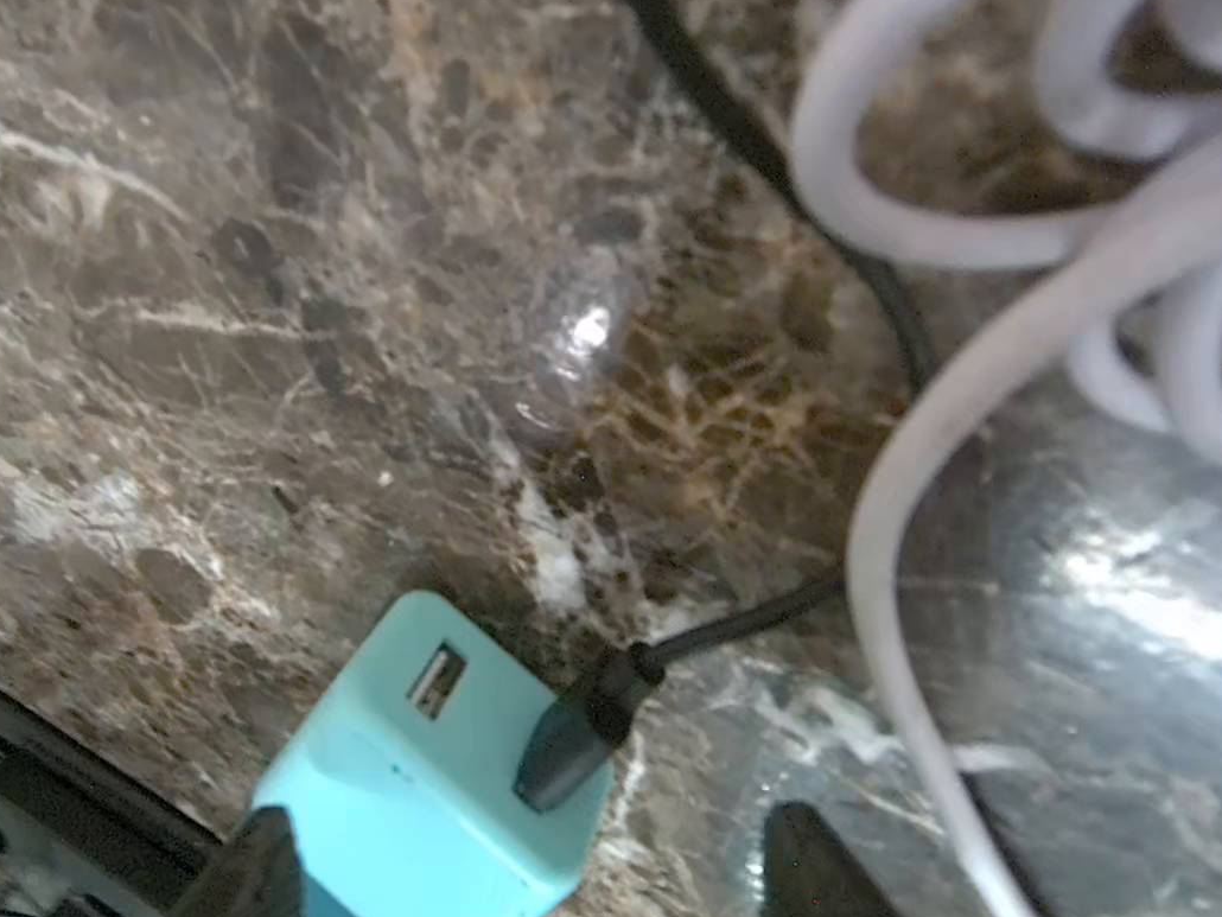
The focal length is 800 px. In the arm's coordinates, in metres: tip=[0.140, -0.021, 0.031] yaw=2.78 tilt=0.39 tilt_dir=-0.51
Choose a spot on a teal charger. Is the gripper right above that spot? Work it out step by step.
Teal charger: pixel (437, 867)
Spot straight below the gripper: (534, 825)
Offset right in the picture ~ -0.012 m
Offset up in the picture ~ -0.008 m
Picture right, in the arm's axes = (cos(yaw), sin(yaw)) = (cos(2.78), sin(2.78)) = (-0.935, 0.354)
Picture up, in the arm's axes = (-sin(yaw), cos(yaw)) = (-0.354, -0.935)
Move = offset right * picture right + offset up * picture up = -0.012 * (-0.935, 0.354) + (-0.008) * (-0.354, -0.935) = (0.014, 0.003) m
New position = tip + move = (0.140, -0.021) + (0.014, 0.003) = (0.154, -0.018) m
Length of the move = sqrt(0.014**2 + 0.003**2) = 0.014 m
Lined up (within 0.02 m)? 0.014 < 0.02, so yes
